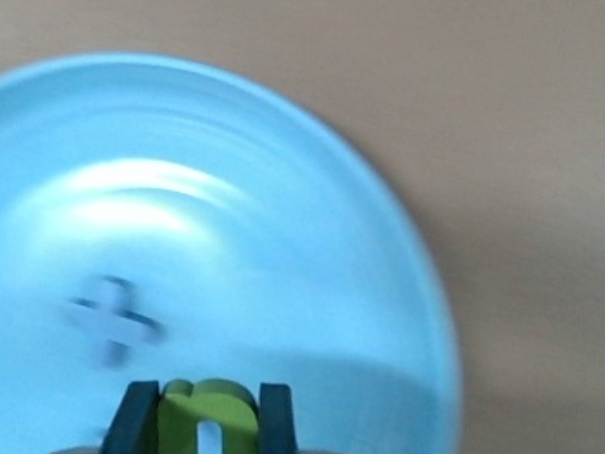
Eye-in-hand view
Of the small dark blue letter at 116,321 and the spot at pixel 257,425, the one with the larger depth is the small dark blue letter at 116,321.
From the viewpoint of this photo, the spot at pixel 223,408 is 15 cm away.
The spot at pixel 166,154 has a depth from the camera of 21 cm.
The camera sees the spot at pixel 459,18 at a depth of 22 cm.
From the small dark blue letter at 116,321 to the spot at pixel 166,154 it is 6 cm.
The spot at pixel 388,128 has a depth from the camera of 22 cm.
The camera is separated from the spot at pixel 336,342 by 21 cm.
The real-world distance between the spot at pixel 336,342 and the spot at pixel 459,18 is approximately 11 cm.
